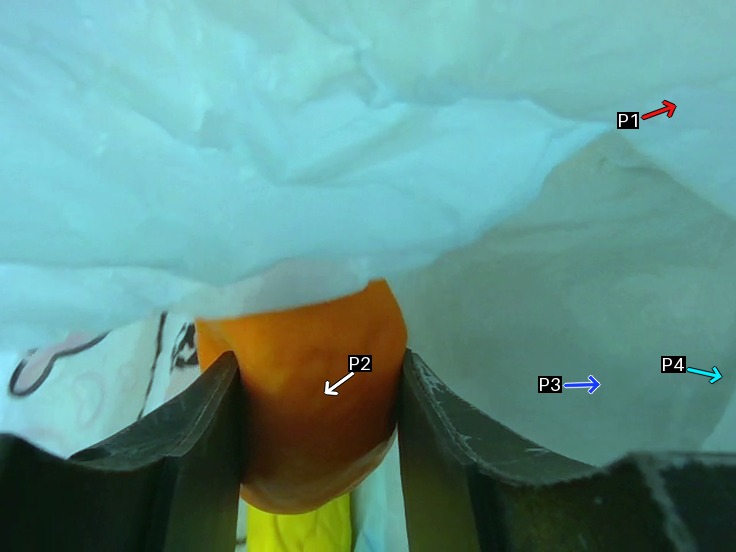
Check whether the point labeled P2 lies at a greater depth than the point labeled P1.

No.

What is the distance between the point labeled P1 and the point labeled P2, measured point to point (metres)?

0.116 metres.

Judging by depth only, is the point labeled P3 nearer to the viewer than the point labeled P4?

No.

